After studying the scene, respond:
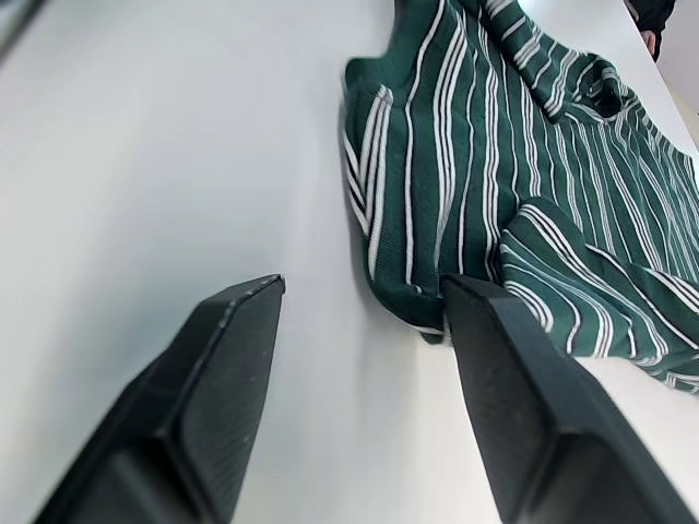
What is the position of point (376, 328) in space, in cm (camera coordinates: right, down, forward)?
(0.8, 1.8, 11.8)

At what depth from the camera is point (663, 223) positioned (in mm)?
274

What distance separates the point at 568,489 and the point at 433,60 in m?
0.191

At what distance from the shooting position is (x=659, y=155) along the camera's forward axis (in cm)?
32.7

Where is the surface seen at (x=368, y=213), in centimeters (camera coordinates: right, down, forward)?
(0.6, -2.3, 12.0)

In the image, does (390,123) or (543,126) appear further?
(543,126)

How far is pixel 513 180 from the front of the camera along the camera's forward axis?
18.1 centimetres

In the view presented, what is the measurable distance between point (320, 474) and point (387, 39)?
0.208 metres

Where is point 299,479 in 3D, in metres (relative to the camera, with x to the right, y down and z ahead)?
(-0.015, 0.056, 0.091)

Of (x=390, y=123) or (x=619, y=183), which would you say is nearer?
(x=390, y=123)

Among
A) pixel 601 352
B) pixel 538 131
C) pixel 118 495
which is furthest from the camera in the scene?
pixel 538 131

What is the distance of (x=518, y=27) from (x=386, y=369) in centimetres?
25.2

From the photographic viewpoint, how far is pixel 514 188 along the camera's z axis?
0.178 meters

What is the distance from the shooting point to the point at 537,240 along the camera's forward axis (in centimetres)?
14.8

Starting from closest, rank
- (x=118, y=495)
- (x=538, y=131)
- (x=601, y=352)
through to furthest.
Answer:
(x=118, y=495)
(x=601, y=352)
(x=538, y=131)

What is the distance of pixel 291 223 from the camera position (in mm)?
116

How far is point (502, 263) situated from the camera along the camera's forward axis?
0.131 metres

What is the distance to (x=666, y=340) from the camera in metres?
0.178

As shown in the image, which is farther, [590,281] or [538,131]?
[538,131]

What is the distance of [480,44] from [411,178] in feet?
0.500

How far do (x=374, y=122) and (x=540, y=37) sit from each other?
0.703ft

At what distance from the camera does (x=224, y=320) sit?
0.065 metres

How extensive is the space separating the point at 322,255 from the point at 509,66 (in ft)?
0.732
